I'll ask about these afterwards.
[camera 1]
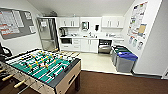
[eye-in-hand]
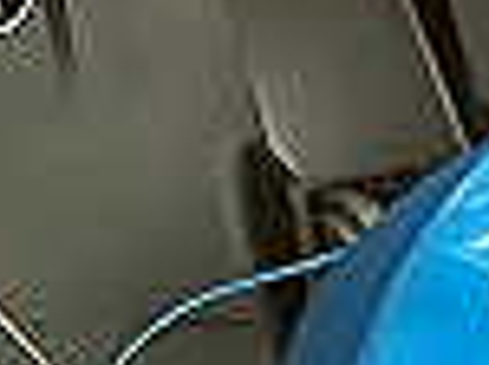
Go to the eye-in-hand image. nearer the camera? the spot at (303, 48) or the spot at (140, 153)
The spot at (140, 153).
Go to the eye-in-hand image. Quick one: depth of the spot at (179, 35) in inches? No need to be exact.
18 inches.
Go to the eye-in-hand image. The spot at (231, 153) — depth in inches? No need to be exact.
17 inches.
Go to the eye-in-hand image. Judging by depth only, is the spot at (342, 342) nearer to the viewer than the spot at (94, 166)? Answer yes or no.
Yes.
